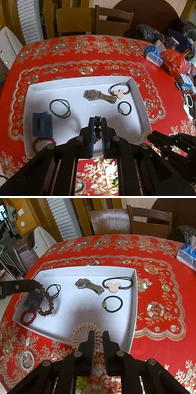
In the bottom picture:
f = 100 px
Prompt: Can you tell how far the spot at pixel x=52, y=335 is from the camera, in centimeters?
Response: approx. 21.2 centimeters

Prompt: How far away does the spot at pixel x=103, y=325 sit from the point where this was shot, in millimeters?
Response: approx. 208 millimeters

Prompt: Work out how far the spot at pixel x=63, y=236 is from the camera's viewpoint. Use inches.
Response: approx. 39.4 inches

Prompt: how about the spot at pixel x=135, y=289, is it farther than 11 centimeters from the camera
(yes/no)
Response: yes

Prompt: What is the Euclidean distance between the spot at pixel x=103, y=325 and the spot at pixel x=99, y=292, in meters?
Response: approx. 0.081 meters

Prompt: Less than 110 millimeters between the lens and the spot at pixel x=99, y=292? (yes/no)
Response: no

